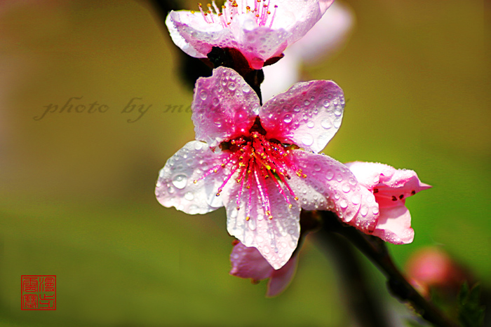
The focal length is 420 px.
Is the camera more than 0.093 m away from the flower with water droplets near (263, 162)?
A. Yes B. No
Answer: B. No
